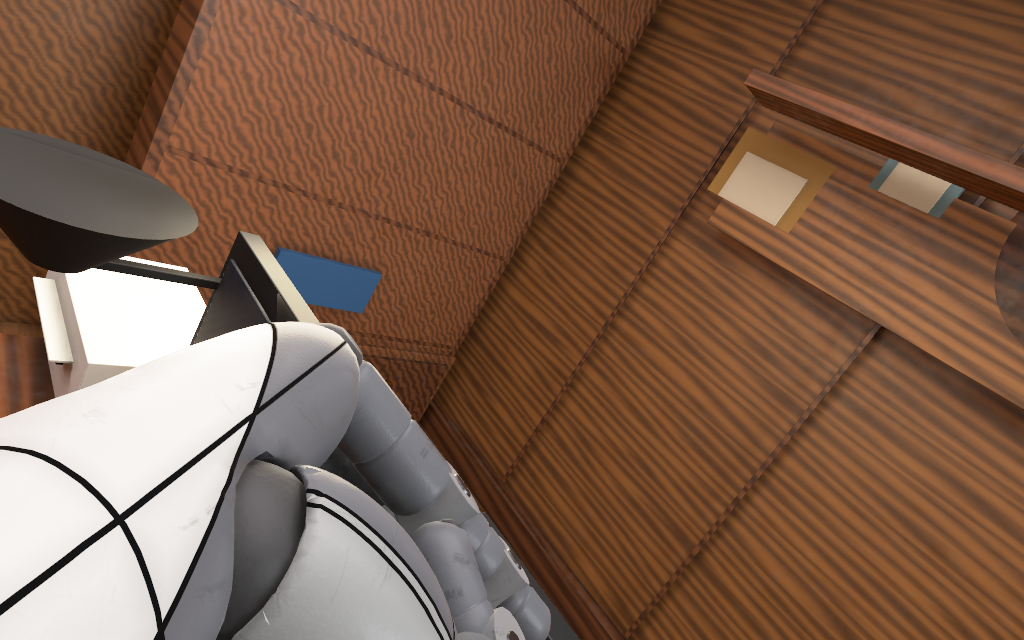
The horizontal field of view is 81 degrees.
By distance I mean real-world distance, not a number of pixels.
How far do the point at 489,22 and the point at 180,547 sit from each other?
2238 millimetres

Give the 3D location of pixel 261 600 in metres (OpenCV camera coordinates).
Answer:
(-0.031, 0.035, 0.075)

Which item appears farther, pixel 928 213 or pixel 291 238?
pixel 291 238

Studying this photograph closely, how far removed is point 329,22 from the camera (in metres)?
1.75

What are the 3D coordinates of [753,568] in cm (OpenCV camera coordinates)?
(80.3, 82.6, 200.8)

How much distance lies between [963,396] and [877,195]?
630mm

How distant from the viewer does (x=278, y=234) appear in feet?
6.67

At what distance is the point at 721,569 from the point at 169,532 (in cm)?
230.5

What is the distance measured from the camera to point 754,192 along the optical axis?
2077 mm

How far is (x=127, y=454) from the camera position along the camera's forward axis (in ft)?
0.22

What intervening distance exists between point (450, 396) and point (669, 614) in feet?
4.64

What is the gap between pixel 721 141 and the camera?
7.536 feet

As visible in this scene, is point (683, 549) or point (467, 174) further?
point (467, 174)

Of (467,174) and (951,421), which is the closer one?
(951,421)

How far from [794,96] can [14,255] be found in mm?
2579

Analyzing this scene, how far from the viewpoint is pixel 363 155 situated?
2052mm

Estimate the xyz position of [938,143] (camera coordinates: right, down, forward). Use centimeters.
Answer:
(105.4, -43.6, 149.3)

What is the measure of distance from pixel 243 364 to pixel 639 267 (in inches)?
95.72

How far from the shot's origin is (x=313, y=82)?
182.0 cm

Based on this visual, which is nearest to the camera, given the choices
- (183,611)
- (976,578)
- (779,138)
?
(183,611)

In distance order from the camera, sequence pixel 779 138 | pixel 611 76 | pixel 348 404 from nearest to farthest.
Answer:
pixel 348 404, pixel 779 138, pixel 611 76

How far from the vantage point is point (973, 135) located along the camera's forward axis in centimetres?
178.2

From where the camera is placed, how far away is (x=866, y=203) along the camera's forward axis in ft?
6.07
